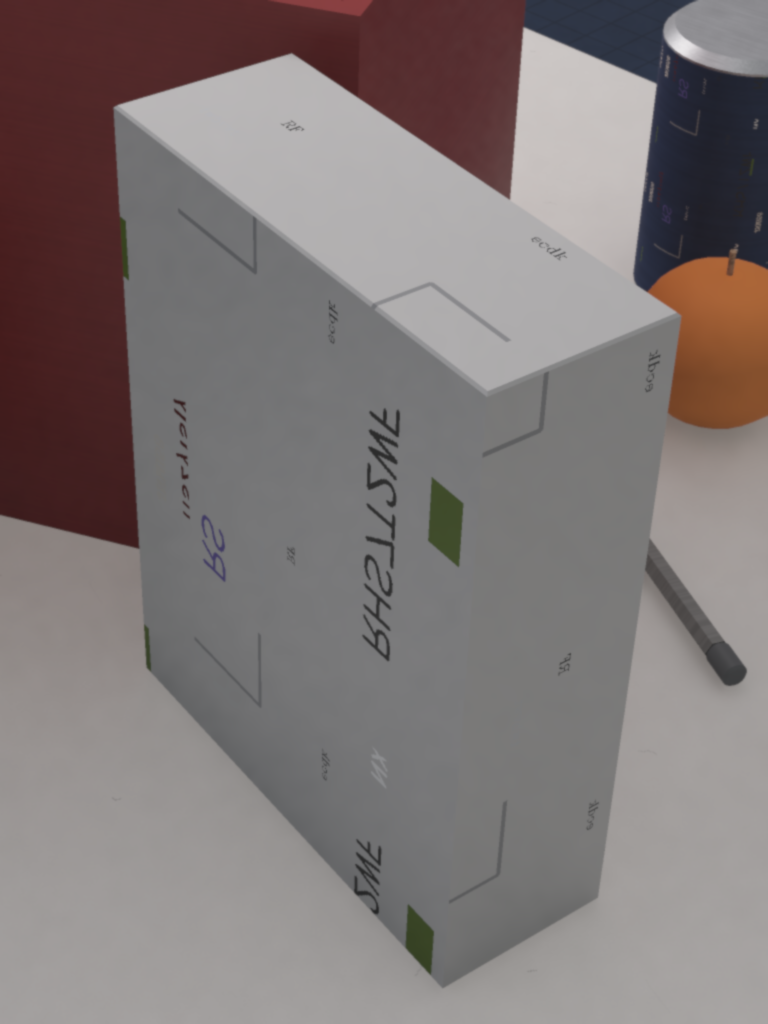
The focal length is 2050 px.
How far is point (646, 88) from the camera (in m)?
1.031
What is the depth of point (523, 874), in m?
0.582
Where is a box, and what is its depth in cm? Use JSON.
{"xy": [388, 496], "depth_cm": 51.1}
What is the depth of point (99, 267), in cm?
66.7
